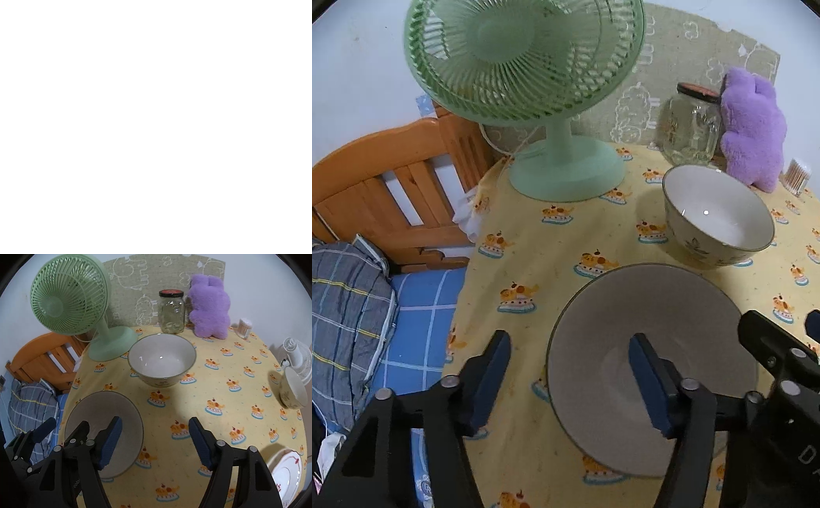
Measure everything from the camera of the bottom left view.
far object the tabletop at (224, 394) vs the green fan at (72, 303)	tabletop
camera-to-point (91, 384) distance (cm)	28.0
point (146, 463) depth (cm)	17.7
point (117, 324)/point (161, 456) closer to camera	point (161, 456)
point (84, 378) compared to point (150, 347), nearer	point (150, 347)
point (156, 405) depth estimate (cm)	23.7
